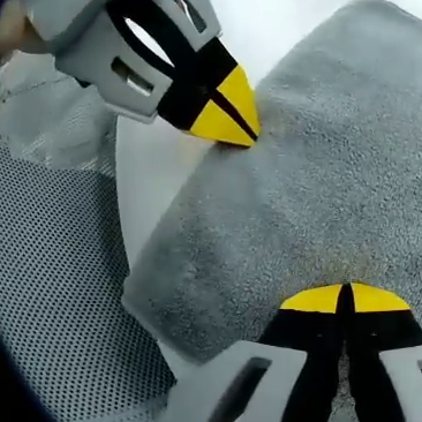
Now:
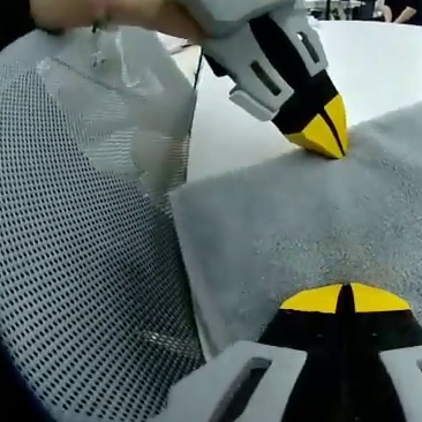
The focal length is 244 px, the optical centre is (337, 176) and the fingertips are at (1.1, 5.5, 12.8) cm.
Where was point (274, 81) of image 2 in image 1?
[144, 75]
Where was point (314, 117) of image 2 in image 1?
[204, 105]
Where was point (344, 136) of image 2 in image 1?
[251, 113]
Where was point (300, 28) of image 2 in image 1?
out of view
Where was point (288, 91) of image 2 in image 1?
[165, 83]
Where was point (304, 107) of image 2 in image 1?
[195, 94]
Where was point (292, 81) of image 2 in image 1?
[168, 67]
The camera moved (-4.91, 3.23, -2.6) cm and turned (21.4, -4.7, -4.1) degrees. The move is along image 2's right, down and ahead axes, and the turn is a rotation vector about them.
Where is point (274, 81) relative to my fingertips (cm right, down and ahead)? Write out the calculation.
Same point in image 1: (144, 75)
Lens distortion: too large to triangulate
Depth ≈ 14.2 cm
Right of the camera ≈ -3.9 cm
Down from the camera ≈ -6.0 cm
From the fingertips = (right, down, depth) − fingertips = (-3.9, -6.0, 14.2) − (1.1, 5.5, 12.8) = (-5.0, -11.5, 1.4) cm
Would closing now pinch that exact spot? no
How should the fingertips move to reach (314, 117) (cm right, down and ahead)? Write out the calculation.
Same point in image 1: (204, 105)
Lens distortion: too large to triangulate
Depth ≈ 16.5 cm
Right of the camera = (x − centre x) × depth / focal length = (314 − 337) × 16.5 / 244 = -1.6 cm
Down from the camera = (y − centre y) × depth / focal length = (117 − 176) × 16.5 / 244 = -4.0 cm
From the fingertips = (right, down, depth) − fingertips = (-1.6, -4.0, 16.5) − (1.1, 5.5, 12.8) = (-2.7, -9.5, 3.7) cm
Would closing now pinch that exact spot? no
